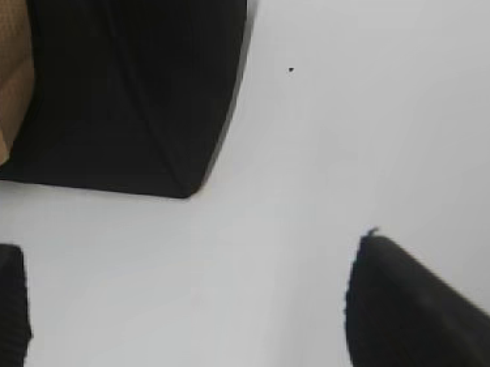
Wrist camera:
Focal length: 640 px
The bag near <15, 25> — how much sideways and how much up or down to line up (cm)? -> 7.6cm left, then 0.6cm up
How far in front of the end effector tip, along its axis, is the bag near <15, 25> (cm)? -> approximately 20.0cm
